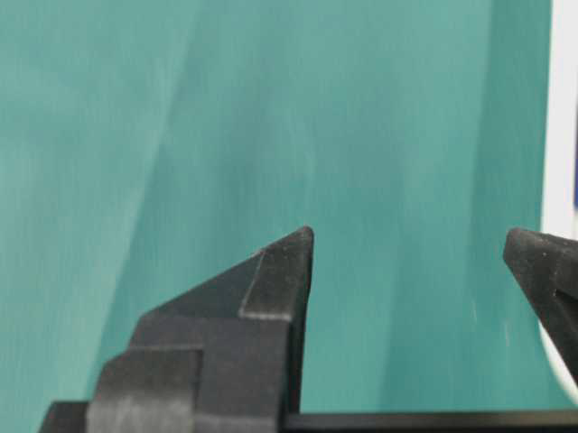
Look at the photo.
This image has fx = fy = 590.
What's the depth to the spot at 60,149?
0.248 m.

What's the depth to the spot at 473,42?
0.298 m.

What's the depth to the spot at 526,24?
0.307 m.

